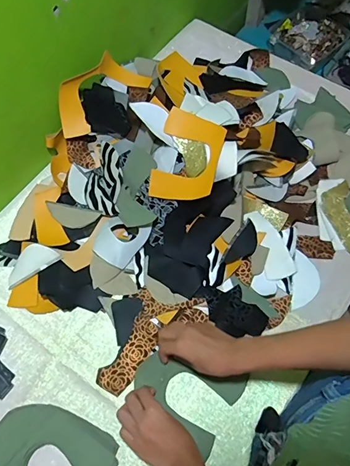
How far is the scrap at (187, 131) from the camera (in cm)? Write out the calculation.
Endpoints: (192, 113), (167, 199)
Physical size ~ 15.4 cm
Size in pixels = sqrt((192 - 167)**2 + (199 - 113)**2) = 90 px
Focal length ~ 400 px
Distance from the camera = focal length * physical size / size in pixels = 400 * 15.4 / 90 = 68.4 cm
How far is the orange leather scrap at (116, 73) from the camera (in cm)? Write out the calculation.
Endpoints: (65, 138), (145, 75)
Physical size ~ 19.5 cm
Size in pixels = sqrt((145 - 65)**2 + (138 - 75)**2) = 102 px
Distance from the camera = focal length * physical size / size in pixels = 400 * 19.5 / 102 = 76.5 cm
